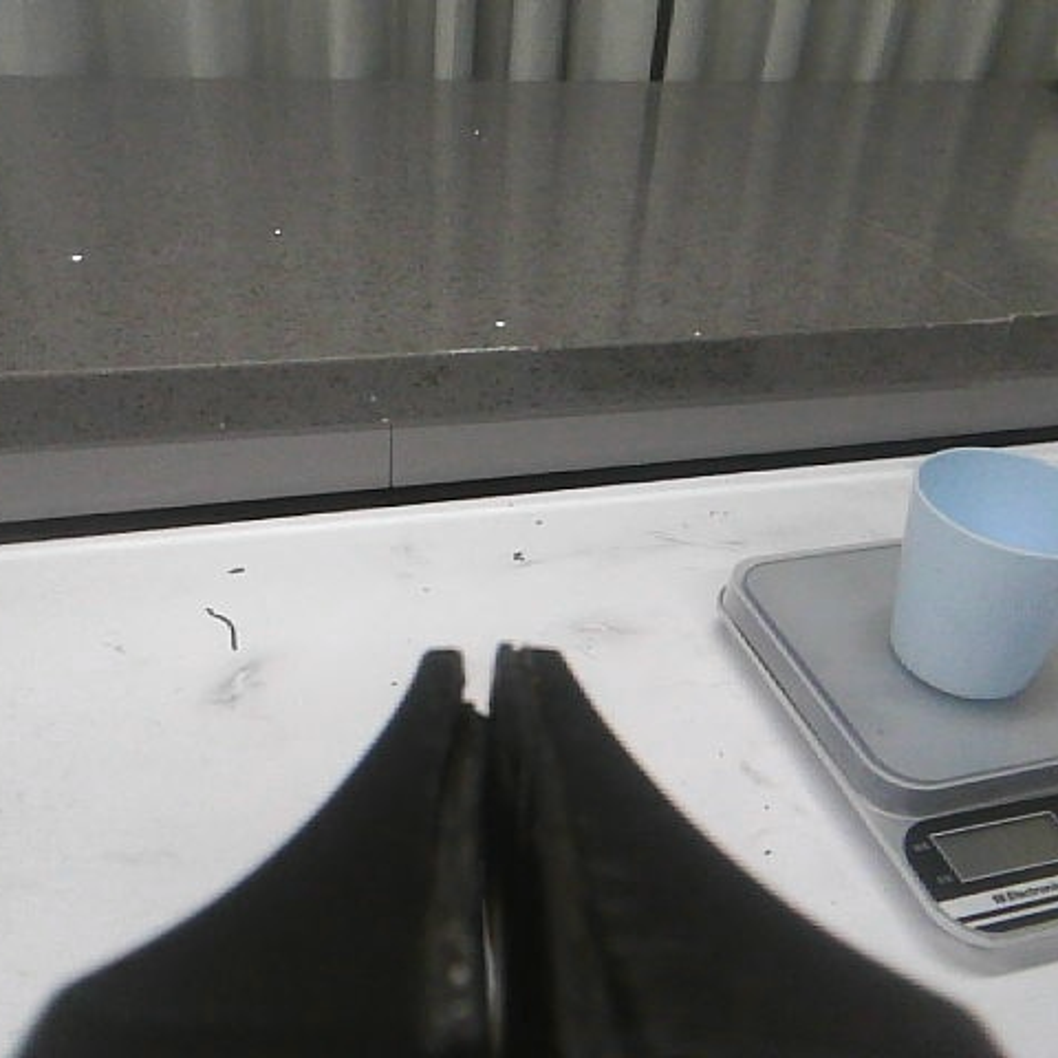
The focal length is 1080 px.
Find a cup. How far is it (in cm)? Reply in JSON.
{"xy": [1017, 571], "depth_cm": 39.5}
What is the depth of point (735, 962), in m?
0.064
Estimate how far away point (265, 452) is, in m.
0.575
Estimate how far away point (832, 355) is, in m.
0.625
